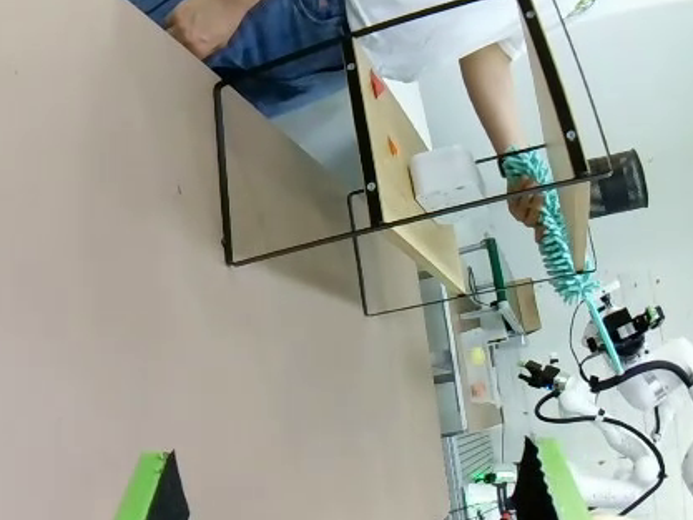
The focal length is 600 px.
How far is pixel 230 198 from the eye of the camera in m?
0.607

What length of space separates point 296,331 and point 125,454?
32.5cm

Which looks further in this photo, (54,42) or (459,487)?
(459,487)

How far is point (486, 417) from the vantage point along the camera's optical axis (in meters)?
2.284

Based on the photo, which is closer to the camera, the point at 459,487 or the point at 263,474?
the point at 263,474

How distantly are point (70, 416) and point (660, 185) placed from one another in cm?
341.3

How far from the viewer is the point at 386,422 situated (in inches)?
36.13

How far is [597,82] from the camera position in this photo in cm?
231.4

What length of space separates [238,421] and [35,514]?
0.247 m

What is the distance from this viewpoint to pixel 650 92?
2378mm

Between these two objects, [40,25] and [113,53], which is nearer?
[40,25]

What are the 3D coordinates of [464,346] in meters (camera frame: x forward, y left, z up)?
(2.260, -0.454, -0.326)

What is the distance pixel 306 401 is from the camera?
26.30 inches

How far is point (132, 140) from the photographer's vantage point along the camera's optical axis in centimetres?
46.8

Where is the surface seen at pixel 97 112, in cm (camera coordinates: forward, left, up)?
(43.3, 19.2, 11.8)

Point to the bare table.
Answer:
[27, 306]

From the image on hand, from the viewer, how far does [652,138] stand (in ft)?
9.057

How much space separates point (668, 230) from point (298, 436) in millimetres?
3057
